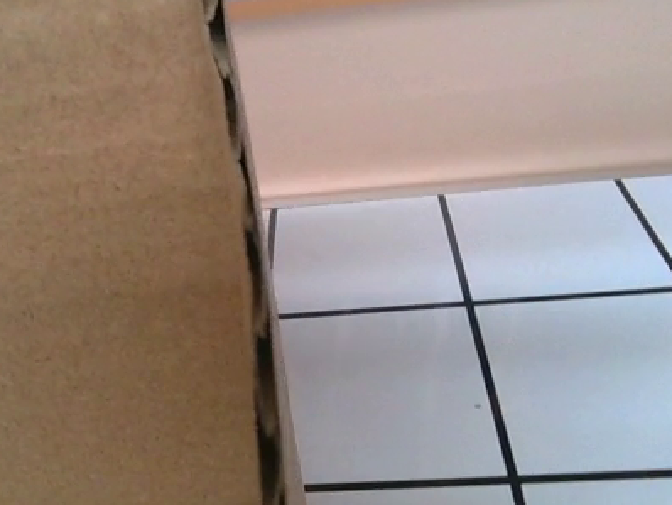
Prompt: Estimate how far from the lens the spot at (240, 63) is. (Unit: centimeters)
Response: 39.8

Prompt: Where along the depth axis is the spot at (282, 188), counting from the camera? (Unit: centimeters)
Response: 43.5

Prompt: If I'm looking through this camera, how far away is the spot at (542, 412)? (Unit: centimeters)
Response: 27.3

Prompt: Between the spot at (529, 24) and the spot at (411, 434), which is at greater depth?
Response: spot at (529, 24)

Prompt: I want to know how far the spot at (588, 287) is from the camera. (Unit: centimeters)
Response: 33.2

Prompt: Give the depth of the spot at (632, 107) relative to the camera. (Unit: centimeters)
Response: 42.2

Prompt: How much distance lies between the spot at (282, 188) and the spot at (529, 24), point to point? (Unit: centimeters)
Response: 17.0

